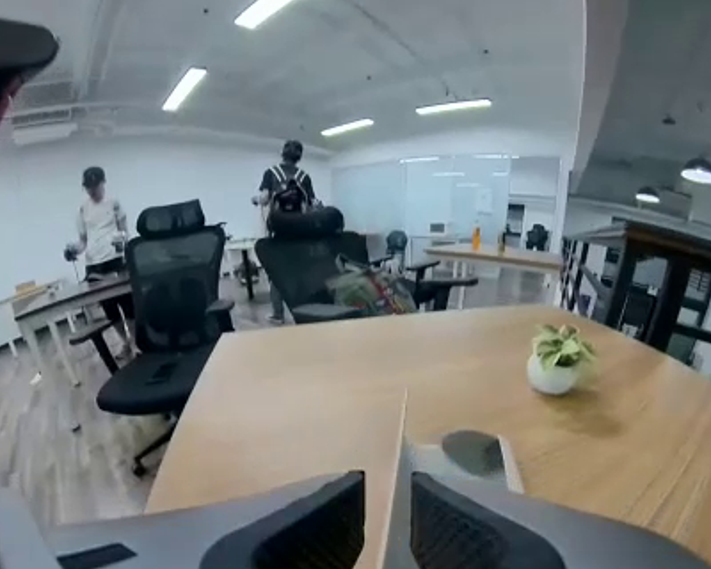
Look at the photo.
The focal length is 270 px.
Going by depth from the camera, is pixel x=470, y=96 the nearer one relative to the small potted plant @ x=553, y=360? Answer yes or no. no
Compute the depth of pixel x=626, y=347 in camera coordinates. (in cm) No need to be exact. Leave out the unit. 36
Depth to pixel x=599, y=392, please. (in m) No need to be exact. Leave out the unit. 0.25
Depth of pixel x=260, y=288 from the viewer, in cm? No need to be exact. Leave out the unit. 436
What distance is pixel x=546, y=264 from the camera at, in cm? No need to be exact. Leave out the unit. 149
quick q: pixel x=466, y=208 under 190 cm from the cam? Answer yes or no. no
